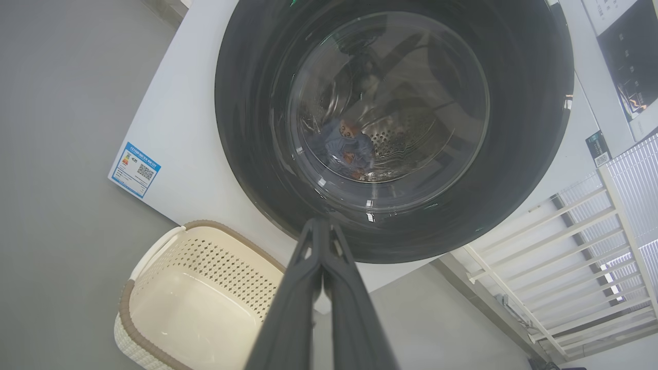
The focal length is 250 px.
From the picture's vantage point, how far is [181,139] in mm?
409

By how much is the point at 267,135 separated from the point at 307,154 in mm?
75

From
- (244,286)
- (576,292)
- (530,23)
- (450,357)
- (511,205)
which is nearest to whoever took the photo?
(530,23)

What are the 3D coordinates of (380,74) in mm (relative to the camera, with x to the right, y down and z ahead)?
(74, -151, 360)

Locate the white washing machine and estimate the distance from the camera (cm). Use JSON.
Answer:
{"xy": [180, 118], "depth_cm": 39.0}

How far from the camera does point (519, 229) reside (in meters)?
1.211

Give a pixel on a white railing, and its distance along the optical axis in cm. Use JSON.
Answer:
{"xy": [575, 247], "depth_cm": 121.7}

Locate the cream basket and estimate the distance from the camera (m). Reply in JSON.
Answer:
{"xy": [205, 257], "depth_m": 0.475}

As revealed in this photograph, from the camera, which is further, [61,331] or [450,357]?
[450,357]

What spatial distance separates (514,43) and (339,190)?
1.015 ft

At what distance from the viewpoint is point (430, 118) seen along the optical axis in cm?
37.9

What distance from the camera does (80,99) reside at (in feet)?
1.754

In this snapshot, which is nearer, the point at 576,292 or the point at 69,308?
the point at 69,308

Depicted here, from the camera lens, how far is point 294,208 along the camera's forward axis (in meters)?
0.405

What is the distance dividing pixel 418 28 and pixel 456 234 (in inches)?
12.21

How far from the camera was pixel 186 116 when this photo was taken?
1.269ft

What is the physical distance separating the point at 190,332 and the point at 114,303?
12.8cm

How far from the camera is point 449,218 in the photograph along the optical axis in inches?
15.80

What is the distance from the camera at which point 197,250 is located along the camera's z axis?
1.524 ft

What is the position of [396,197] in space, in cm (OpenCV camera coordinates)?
(11.6, 3.2, 43.2)
